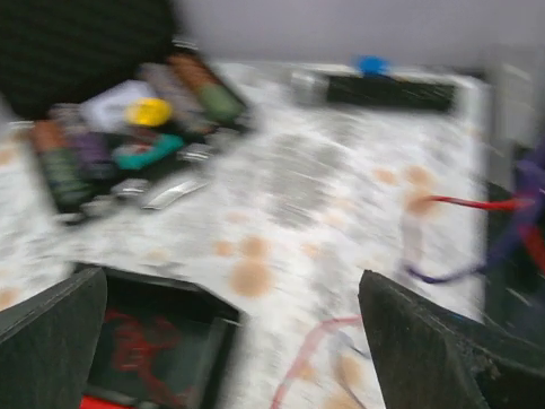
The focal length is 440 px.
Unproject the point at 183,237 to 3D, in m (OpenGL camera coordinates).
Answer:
(-0.110, -0.041, -0.539)

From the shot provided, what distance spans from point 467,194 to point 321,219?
0.17 metres

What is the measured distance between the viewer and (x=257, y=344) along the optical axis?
1.481 ft

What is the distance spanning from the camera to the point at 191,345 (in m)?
0.45

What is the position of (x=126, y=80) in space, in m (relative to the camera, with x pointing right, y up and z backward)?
(-0.230, 0.194, -0.690)

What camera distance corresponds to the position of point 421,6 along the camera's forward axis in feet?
2.09

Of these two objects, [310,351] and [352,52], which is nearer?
[310,351]

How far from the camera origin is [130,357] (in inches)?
17.62

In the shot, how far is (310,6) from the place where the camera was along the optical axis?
67.9cm

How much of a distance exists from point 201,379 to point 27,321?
367 mm

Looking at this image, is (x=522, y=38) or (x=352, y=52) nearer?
(x=522, y=38)

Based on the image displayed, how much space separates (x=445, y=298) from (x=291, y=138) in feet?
0.94

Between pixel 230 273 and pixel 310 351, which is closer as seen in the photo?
pixel 310 351

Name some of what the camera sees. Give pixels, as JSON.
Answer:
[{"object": "red strand", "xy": [309, 346]}]

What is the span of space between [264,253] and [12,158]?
0.44m

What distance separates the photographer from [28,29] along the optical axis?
1.920ft

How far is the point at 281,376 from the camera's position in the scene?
1.408 ft

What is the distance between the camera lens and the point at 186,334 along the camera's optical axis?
45.9 centimetres
